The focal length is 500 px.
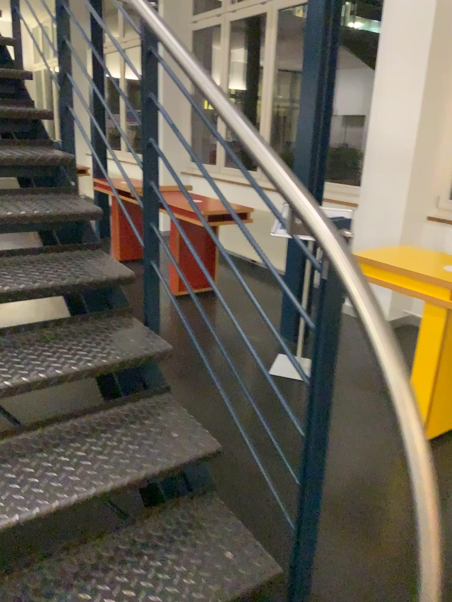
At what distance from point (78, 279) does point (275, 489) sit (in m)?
1.22

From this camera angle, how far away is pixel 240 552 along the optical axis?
4.07 feet

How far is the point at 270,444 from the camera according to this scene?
2.45m

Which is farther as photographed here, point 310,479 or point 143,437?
point 143,437

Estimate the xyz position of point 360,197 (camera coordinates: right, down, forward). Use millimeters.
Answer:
(1140, -818, 4234)

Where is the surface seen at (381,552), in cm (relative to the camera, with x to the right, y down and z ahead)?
(59, 98, 189)

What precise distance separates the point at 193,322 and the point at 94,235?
82.8 inches

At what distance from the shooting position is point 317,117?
3297 millimetres

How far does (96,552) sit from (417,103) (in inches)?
140

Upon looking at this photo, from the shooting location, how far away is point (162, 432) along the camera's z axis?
142 centimetres

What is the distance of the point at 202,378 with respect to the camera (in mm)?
3178

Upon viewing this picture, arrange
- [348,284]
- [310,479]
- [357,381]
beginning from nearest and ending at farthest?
[348,284] → [310,479] → [357,381]

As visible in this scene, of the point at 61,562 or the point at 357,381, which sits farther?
the point at 357,381

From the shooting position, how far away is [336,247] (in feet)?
2.97

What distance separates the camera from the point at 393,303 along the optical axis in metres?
4.28

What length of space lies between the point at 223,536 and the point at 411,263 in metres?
1.76

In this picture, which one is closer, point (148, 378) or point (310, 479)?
point (310, 479)

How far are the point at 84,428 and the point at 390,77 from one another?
3426 mm

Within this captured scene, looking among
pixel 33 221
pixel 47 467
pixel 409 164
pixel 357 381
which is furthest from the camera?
pixel 409 164

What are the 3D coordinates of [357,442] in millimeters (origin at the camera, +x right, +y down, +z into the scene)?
(673, 750, 2545)

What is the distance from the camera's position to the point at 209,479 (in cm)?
151

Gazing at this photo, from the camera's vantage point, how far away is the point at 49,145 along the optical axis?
2.23 m

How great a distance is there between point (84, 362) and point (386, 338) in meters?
0.94
